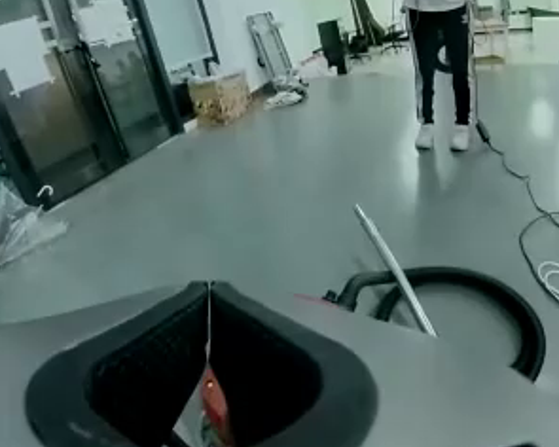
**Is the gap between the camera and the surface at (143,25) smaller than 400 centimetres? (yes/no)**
Yes.

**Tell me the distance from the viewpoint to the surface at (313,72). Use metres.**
4.189 metres.

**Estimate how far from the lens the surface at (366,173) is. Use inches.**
63.7 inches.

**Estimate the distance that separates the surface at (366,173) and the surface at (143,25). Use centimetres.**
242.0 centimetres.

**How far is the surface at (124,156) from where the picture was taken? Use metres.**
2.384 metres.

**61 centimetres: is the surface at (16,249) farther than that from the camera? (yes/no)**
Yes.

